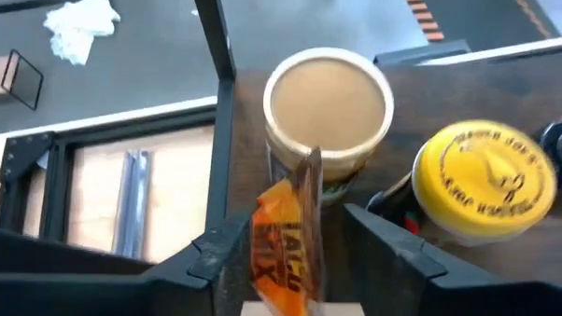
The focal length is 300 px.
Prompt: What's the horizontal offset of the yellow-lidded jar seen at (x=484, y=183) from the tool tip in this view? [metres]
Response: right: 0.077

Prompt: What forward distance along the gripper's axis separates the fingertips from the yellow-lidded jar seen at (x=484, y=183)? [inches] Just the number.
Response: 0.5

